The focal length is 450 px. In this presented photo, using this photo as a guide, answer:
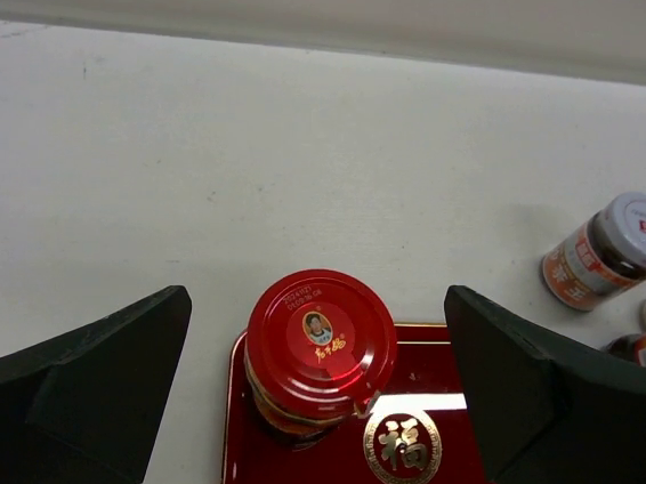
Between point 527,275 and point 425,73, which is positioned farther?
point 425,73

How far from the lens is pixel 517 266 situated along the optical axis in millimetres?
396

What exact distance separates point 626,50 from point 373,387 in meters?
0.595

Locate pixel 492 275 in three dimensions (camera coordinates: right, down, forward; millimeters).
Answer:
(149, 30, 387)

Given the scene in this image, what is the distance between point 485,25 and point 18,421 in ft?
1.892

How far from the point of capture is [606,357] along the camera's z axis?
85 mm

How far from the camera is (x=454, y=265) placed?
386 mm

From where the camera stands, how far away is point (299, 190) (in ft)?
1.313

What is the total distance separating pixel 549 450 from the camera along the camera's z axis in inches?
3.13

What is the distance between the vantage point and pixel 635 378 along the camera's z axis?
0.230 ft

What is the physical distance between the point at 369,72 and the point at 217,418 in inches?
15.24

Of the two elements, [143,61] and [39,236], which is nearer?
[39,236]

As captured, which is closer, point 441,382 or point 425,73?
point 441,382

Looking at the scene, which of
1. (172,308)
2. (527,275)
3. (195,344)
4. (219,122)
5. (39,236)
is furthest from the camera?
(219,122)

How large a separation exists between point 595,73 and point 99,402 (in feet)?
2.203

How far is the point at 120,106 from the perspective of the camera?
0.417 meters

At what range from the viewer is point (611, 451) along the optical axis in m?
0.062

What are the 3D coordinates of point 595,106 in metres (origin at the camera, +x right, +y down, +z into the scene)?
(0.332, -0.165, 0.534)

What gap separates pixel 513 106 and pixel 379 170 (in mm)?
203

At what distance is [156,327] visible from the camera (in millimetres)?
125

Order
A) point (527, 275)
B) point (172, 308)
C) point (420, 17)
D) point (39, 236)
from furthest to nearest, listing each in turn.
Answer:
point (420, 17), point (527, 275), point (39, 236), point (172, 308)

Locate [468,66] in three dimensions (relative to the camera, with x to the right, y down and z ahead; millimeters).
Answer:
(175, -210, 530)

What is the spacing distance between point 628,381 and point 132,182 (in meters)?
0.380
